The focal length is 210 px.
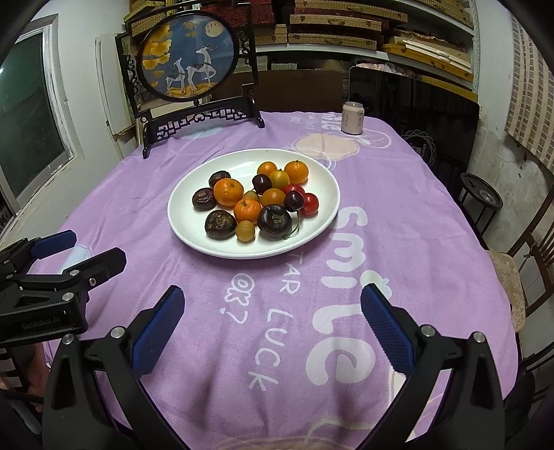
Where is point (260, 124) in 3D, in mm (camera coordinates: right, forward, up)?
(-44, 601, 310)

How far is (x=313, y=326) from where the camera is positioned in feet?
0.628

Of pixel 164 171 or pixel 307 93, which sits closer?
pixel 164 171

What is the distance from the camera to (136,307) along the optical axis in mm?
204

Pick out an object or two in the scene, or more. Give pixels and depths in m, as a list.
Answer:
- dark panel (411,103): 0.918 m
- small tan fruit (246,231): 0.260 m
- black carved stand (188,57): 0.434 m
- white oval plate (183,221): 0.284 m
- pale can (351,118): 0.508 m

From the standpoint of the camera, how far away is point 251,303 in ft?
0.703

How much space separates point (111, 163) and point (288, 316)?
5.305 ft

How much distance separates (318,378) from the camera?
0.494ft

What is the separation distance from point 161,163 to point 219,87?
0.305m

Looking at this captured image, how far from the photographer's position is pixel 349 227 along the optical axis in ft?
0.921

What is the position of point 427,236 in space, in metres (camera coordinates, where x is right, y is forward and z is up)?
(0.224, 0.253, -0.015)

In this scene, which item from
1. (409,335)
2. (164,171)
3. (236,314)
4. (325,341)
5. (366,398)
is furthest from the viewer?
(164,171)

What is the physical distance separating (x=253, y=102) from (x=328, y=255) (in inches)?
21.80

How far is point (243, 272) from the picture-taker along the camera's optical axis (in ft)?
0.797

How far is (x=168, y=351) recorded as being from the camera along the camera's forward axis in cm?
17.0

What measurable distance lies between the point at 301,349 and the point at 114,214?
405 millimetres

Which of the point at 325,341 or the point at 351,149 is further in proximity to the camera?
the point at 351,149

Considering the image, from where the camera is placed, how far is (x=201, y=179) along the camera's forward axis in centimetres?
35.9
